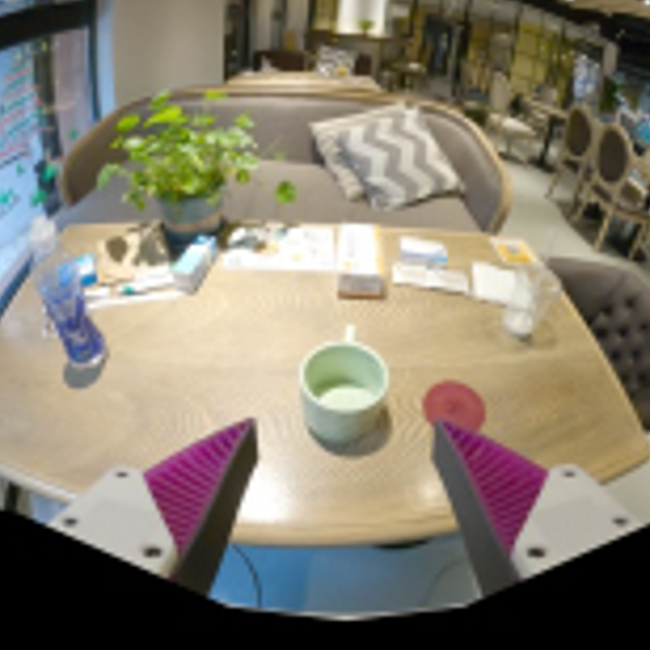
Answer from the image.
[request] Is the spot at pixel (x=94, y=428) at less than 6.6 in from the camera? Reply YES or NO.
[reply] NO.
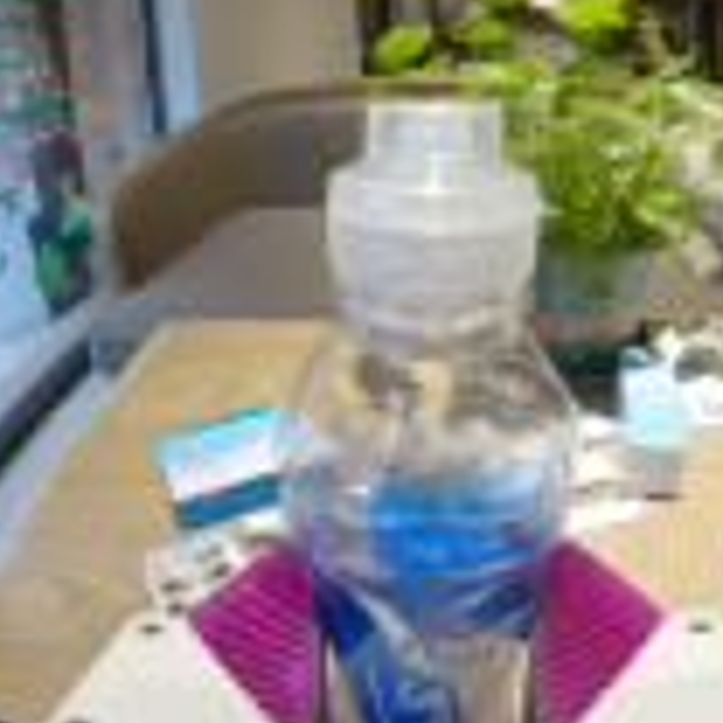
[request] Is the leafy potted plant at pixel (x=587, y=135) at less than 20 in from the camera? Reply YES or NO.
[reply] YES.
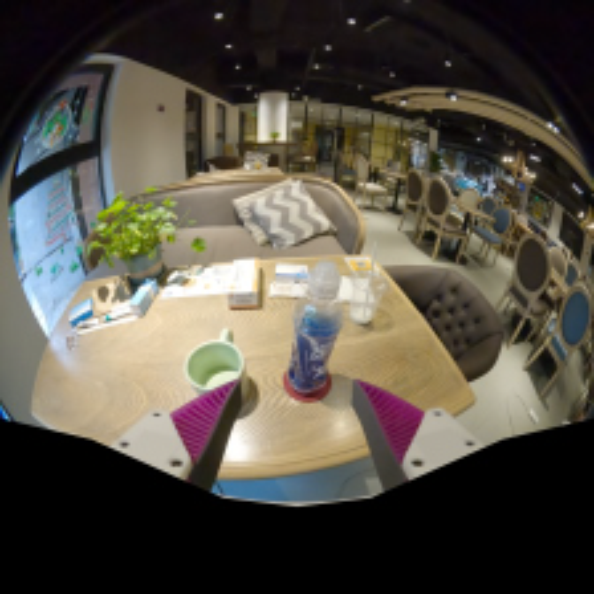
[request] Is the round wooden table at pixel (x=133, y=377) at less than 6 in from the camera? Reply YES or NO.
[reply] NO.
